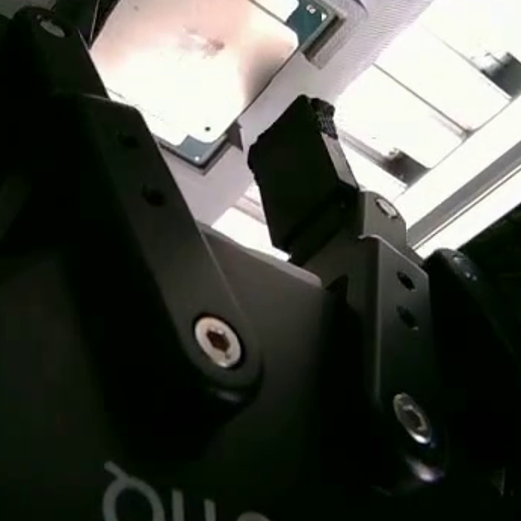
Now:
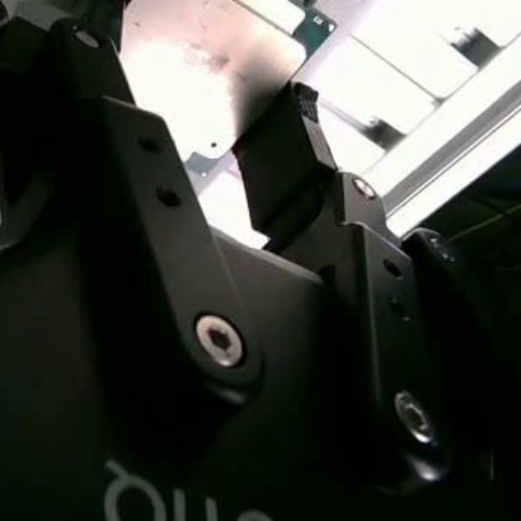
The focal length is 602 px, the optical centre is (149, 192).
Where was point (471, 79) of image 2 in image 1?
[504, 109]
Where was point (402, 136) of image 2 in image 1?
[425, 170]
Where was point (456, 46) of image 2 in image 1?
[487, 72]
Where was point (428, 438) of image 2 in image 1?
on the gripper
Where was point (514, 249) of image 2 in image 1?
[519, 255]
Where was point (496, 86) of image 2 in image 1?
out of view
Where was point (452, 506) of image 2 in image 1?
on the gripper
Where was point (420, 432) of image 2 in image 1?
on the gripper
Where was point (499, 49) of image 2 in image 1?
out of view
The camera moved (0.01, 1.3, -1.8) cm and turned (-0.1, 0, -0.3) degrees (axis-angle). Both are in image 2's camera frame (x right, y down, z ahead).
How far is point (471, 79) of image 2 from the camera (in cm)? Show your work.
Same point in image 1: (504, 109)
Lens distortion: too large to triangulate
Depth by eye ≈ 19.7 cm
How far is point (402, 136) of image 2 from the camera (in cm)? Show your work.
Same point in image 1: (425, 170)
Lens distortion: small
Corrected for the turn = (425, 170) rotated by (0.1, 0, 0.3) degrees = (425, 170)
Shift in y = 170 - 136 = 34 px
Pixels from centre = 170 - 192 = -22 px
Depth = (focal length × move down - pixels from centre × move ahead) / shift = (602 × 1.3 - (-22) × (-1.8)) / 34 = (782.6 - 39.6) / 34 = 743 / 34 = 21.9 cm
